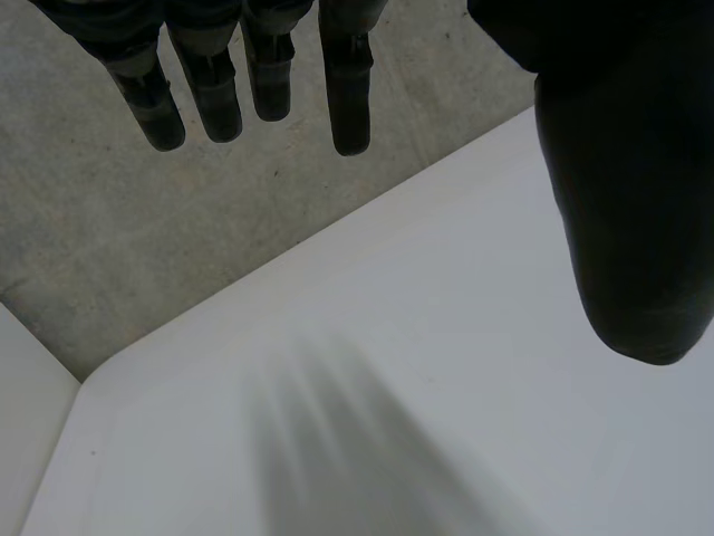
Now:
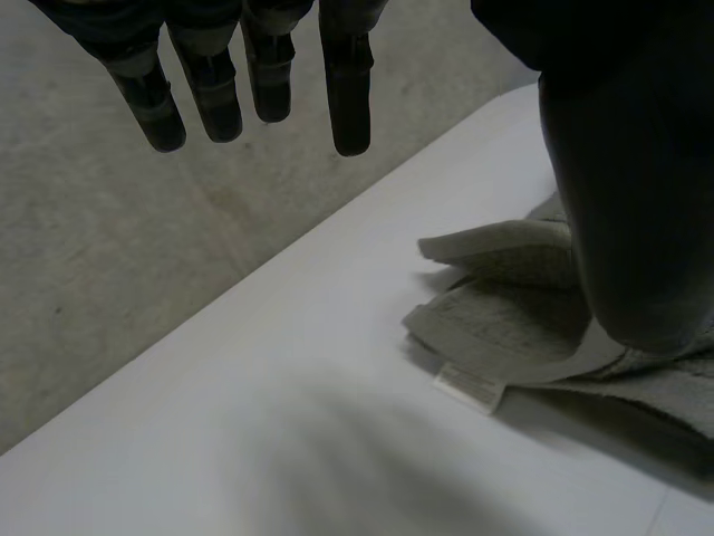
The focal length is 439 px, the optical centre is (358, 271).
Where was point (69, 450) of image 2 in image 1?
[292, 283]
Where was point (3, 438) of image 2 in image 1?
[230, 272]
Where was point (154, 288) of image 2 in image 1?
[350, 166]
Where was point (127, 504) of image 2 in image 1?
[369, 314]
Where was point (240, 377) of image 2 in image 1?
[452, 237]
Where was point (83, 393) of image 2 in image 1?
[286, 249]
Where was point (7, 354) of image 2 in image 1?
[237, 204]
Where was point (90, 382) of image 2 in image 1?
[292, 240]
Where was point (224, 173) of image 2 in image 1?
[423, 62]
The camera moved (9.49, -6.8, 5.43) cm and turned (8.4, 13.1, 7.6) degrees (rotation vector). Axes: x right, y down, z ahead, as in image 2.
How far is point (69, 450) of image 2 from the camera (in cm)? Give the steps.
In image 1: (292, 283)
Lens distortion: small
Corrected for the turn = (292, 283) rotated by (-8.4, -13.1, -7.6) degrees = (189, 368)
Disparity in x = 189 − 69 = 120 px
Pixels from centre = 189 − 358 = -169 px
Depth = (focal length × move right − pixels from centre × move ahead) / disparity = (439 × 9.49 − (-169) × 5.43) / 120 = (4166.11 − (-917.67)) / 120 = 5083.78 / 120 = 42.4 cm
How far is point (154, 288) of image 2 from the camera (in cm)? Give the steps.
In image 1: (350, 166)
Lens distortion: small
Corrected for the turn = (350, 166) rotated by (-8.4, -13.1, -7.6) degrees = (239, 239)
Disparity in x = 239 − 154 = 85 px
Pixels from centre = 239 − 358 = -119 px
Depth = (focal length × move right − pixels from centre × move ahead) / disparity = (439 × 9.49 − (-119) × 5.43) / 85 = (4166.11 − (-646.17)) / 85 = 4812.28 / 85 = 56.6 cm
